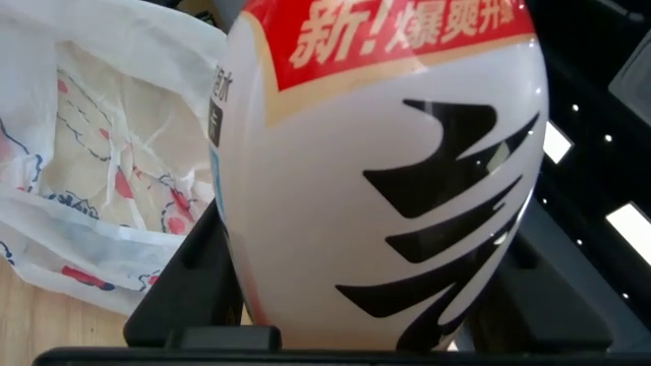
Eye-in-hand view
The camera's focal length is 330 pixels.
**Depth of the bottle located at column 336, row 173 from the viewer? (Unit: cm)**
roughly 5.7 centimeters

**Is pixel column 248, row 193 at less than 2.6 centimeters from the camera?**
nope

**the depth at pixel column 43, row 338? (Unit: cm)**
roughly 16.5 centimeters

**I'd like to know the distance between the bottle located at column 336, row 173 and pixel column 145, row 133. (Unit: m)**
roughly 0.357 meters

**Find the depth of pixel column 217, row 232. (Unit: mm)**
roughly 91 millimeters

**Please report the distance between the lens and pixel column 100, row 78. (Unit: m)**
roughly 0.318 meters

